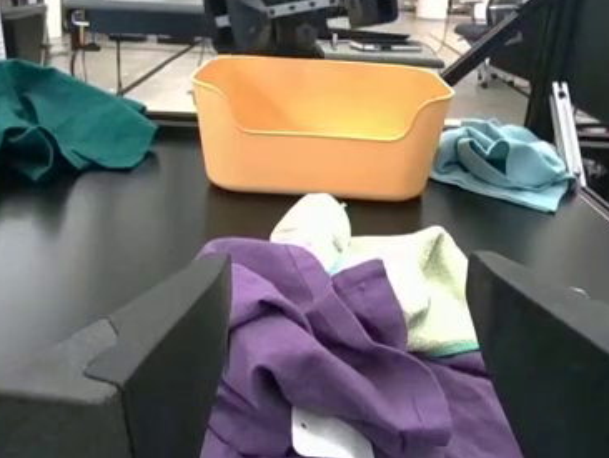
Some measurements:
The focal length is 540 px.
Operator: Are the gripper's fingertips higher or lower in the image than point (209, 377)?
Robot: Higher.
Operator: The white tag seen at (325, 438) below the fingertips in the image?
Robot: Yes.
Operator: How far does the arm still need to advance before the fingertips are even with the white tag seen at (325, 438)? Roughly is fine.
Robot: About 0.10 meters.
